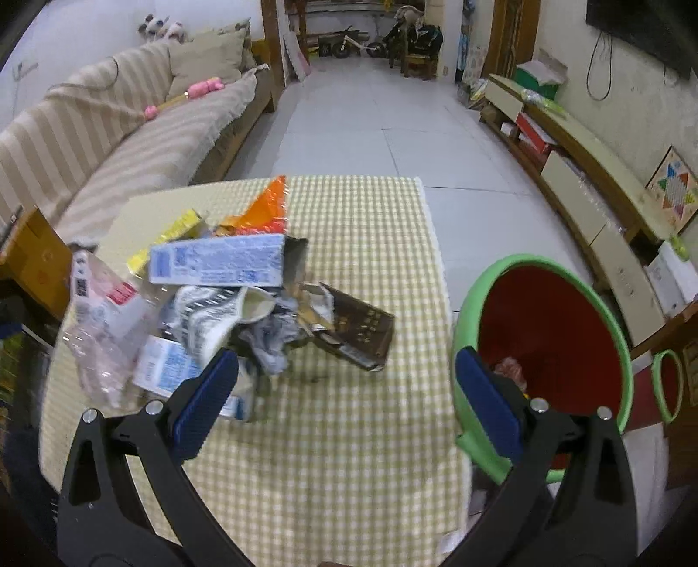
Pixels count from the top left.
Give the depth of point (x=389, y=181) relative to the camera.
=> Roughly 0.374m.
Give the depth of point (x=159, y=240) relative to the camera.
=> Roughly 0.259m.
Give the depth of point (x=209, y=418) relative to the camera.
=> Roughly 0.076m.
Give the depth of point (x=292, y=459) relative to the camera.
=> Roughly 0.176m.
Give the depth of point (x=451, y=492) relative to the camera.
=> Roughly 0.152m.
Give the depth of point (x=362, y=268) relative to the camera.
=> Roughly 0.285m.
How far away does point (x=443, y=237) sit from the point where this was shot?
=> Somewhere near 0.922m.
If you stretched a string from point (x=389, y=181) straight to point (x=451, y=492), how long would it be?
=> Best guess: 0.384m.
